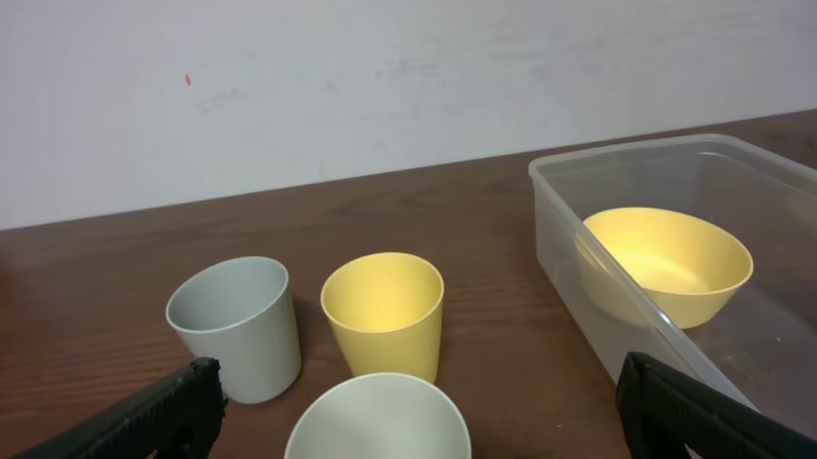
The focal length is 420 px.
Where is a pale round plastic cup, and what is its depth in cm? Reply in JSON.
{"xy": [384, 416], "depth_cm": 21.2}
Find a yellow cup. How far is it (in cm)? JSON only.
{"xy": [381, 295], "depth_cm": 30.0}
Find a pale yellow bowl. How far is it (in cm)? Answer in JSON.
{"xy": [687, 262], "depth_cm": 34.3}
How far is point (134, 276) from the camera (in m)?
0.443
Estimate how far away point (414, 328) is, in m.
0.237
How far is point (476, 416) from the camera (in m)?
0.269
